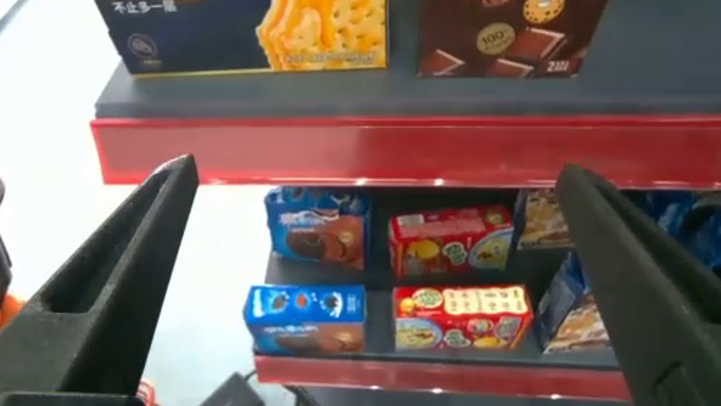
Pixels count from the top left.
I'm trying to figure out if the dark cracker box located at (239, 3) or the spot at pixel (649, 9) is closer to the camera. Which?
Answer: The dark cracker box located at (239, 3)
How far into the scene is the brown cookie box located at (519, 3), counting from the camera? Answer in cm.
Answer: Approx. 22.4cm
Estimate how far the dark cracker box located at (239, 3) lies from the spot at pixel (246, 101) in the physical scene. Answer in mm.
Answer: Approx. 49mm
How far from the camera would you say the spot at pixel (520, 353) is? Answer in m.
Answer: Approx. 0.567m
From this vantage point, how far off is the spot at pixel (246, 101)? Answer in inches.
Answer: Approx. 10.0in
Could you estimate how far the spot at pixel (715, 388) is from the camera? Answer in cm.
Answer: Approx. 7.6cm
